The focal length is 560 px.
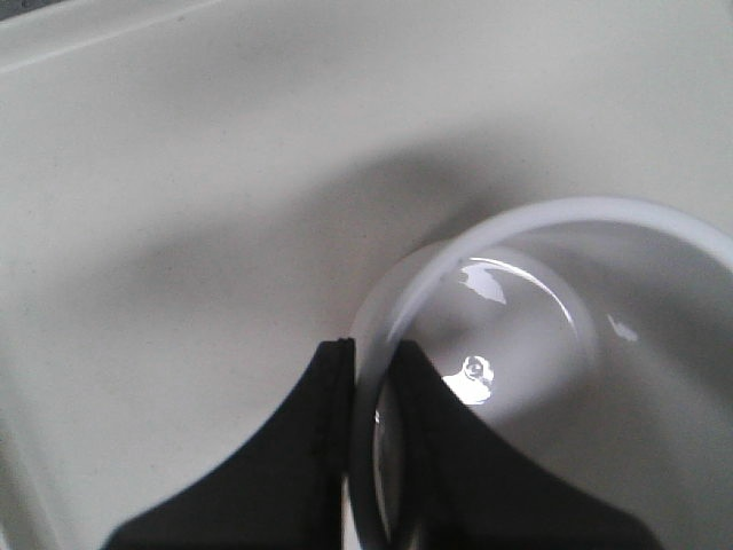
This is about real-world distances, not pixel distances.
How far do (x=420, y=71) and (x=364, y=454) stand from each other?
0.14 meters

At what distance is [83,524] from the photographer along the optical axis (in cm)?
17.2

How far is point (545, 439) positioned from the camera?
0.17 metres

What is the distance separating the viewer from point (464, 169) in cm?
19.3

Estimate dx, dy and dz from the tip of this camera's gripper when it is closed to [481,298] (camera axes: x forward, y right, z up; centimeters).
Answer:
(5.2, 3.4, 1.9)

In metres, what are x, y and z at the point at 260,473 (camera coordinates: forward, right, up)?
(0.066, -0.012, -0.026)

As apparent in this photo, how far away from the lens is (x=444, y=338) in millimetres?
169

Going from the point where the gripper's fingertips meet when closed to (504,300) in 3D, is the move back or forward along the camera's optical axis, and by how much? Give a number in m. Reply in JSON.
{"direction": "forward", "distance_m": 0.052}

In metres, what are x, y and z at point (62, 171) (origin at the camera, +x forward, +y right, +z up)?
(0.174, -0.093, 0.025)

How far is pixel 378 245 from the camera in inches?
7.39

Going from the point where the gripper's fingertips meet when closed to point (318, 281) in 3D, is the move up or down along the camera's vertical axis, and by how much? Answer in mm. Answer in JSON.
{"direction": "up", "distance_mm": 23}

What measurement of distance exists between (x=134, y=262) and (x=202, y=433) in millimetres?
57

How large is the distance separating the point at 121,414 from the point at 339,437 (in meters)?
0.12

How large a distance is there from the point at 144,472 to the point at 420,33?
0.17 metres

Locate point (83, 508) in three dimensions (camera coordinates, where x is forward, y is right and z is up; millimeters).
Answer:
(173, -86, -77)

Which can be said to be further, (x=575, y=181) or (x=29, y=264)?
(x=575, y=181)

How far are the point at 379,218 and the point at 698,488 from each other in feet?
0.37

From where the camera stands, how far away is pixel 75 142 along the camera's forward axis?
0.17 m

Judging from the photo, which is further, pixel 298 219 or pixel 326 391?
pixel 298 219

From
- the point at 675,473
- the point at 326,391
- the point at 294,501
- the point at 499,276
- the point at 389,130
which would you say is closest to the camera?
the point at 294,501

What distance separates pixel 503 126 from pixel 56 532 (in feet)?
0.62

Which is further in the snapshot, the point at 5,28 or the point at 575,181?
the point at 575,181

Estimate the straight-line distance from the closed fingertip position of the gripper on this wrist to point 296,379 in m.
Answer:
0.07

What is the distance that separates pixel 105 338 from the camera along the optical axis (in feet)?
0.57

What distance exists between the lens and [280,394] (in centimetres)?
18.2

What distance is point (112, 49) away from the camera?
0.18 meters

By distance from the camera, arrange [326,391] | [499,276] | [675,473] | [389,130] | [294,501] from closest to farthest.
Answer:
1. [294,501]
2. [326,391]
3. [675,473]
4. [499,276]
5. [389,130]
